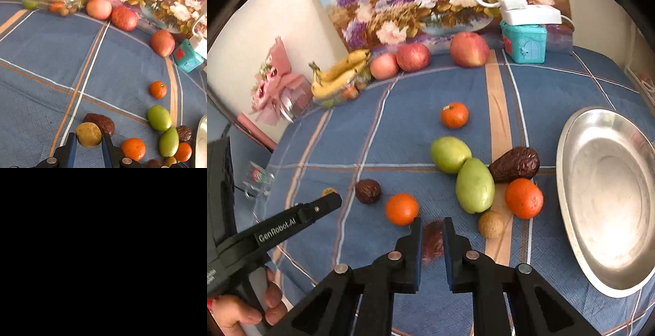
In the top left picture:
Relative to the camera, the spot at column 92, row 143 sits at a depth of five inches.
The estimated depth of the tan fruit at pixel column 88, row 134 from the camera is four inches.
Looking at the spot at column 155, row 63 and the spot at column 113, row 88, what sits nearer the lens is the spot at column 113, row 88.
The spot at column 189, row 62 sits fourteen inches from the camera.
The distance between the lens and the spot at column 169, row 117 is eight inches.
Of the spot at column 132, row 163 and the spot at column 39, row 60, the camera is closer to the spot at column 132, row 163.
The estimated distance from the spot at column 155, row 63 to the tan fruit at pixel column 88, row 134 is eleven inches.
